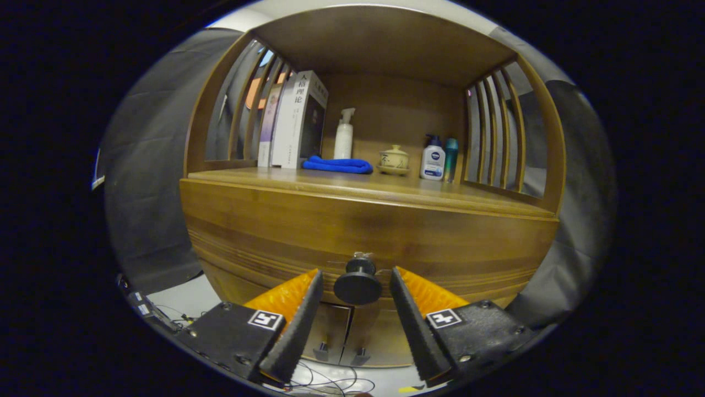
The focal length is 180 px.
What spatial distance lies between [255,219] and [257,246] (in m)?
0.03

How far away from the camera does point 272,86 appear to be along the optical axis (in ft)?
1.00

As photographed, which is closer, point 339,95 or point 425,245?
point 425,245

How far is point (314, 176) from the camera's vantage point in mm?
219

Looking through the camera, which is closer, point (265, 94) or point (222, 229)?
point (222, 229)

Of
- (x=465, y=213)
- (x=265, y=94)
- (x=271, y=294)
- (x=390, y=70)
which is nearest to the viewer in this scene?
(x=271, y=294)

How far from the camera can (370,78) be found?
0.42 m

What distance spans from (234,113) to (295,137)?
0.493ft

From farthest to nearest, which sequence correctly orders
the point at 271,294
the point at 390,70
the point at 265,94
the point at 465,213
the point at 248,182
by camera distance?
1. the point at 390,70
2. the point at 265,94
3. the point at 248,182
4. the point at 465,213
5. the point at 271,294

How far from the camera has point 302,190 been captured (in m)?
0.14

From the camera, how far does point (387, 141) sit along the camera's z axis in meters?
0.46

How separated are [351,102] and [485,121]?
0.38m

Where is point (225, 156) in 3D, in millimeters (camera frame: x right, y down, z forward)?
(-789, -304, 807)

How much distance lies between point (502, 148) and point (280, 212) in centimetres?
40.4

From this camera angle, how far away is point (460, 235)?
134 mm

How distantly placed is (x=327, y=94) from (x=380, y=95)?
0.517 ft

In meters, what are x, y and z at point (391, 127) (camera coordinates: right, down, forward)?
(0.096, -0.236, 0.451)

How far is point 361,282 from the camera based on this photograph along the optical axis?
11.1cm

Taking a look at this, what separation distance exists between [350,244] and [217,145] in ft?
3.81

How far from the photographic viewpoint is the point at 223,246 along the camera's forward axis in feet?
0.54

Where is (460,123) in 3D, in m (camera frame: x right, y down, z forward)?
(0.312, -0.267, 0.420)

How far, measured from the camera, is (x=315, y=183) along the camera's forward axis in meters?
0.15

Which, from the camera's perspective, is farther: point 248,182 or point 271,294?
point 248,182
